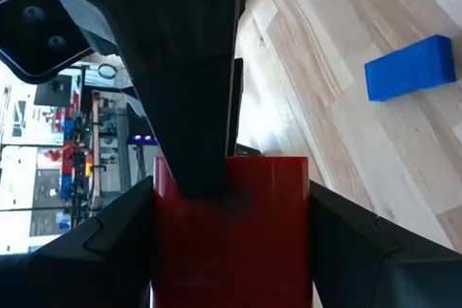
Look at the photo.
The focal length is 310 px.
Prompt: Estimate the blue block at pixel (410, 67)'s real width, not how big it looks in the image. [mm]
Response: About 33 mm across.

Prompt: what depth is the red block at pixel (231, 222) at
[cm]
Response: The depth is 8.1 cm.

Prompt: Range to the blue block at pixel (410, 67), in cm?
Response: Depth: 23.2 cm.

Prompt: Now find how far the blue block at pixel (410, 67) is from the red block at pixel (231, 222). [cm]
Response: Roughly 22.4 cm in a straight line.

